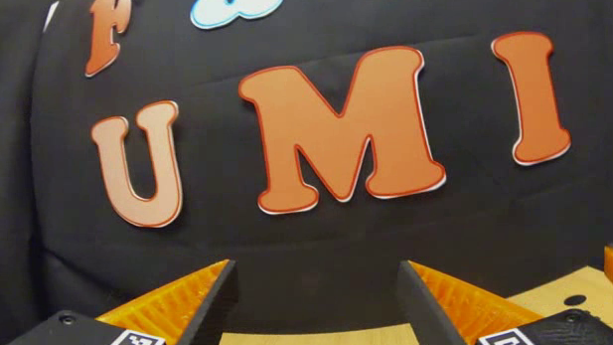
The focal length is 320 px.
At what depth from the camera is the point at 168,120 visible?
663 mm

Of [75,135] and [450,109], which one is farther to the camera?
[75,135]

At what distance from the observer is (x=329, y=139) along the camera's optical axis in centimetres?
61.5

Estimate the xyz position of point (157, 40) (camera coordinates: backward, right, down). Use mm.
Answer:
(-687, -390, -370)

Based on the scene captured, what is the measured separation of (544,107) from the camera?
530 millimetres

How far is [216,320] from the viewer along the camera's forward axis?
0.11 meters

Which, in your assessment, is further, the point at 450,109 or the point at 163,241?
the point at 163,241

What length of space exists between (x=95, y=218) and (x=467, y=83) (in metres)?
0.99

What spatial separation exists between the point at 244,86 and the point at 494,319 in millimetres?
627

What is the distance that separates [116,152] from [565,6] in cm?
123.1

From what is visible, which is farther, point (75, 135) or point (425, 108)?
point (75, 135)

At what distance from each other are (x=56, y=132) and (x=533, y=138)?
126.6 cm

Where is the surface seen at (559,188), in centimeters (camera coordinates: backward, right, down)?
(-55.1, 56.4, 6.7)

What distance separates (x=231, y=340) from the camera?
759mm

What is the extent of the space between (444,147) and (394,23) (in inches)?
12.24

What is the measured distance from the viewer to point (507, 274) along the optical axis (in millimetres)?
618

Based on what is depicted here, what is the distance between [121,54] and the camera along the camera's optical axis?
28.28 inches

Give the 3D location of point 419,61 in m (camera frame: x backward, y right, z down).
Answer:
(-0.571, 0.228, -0.248)

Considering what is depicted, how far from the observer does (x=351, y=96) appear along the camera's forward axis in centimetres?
59.8

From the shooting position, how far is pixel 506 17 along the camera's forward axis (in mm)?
529

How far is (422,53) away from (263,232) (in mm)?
536
